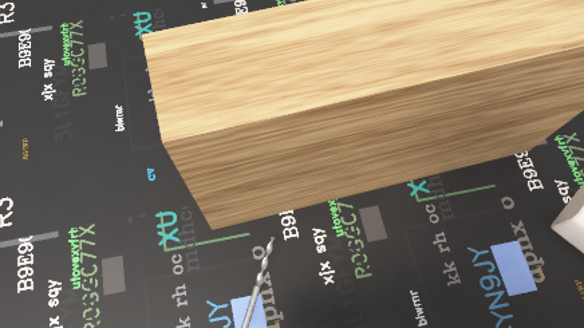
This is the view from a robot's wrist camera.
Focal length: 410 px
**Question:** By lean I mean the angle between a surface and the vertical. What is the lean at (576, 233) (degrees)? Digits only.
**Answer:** 1

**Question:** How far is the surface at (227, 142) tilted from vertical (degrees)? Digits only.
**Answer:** 0

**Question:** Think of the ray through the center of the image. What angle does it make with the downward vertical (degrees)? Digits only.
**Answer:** 24

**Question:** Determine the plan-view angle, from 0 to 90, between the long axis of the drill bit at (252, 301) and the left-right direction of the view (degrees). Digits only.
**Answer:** 74

